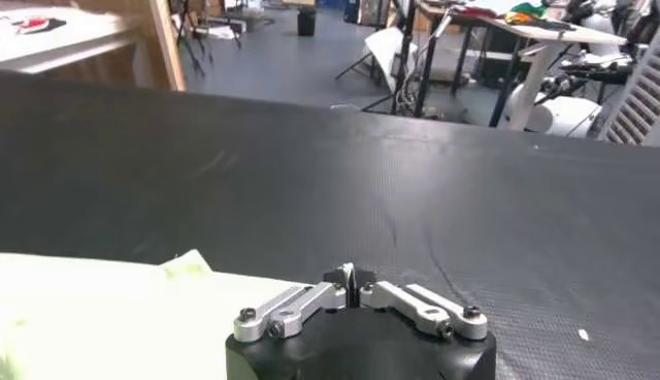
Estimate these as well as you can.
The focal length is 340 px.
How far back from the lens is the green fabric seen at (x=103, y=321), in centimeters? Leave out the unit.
20
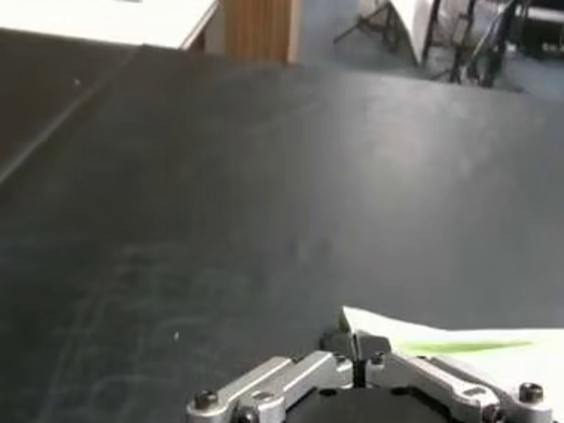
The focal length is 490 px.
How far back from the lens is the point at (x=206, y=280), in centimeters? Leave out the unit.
26
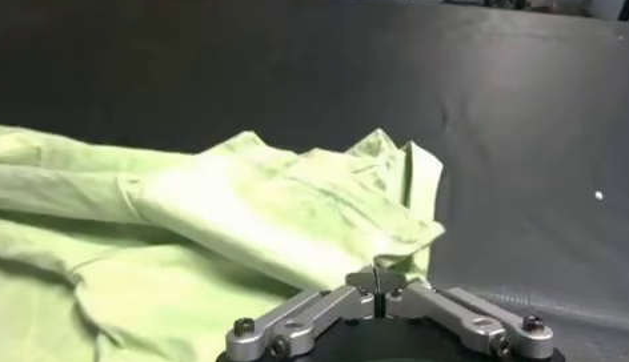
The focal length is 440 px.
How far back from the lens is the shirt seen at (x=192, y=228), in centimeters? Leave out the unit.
26
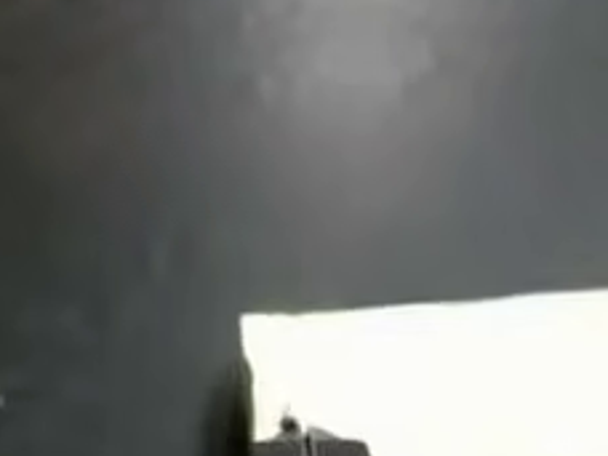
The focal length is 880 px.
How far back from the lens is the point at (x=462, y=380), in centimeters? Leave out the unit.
28
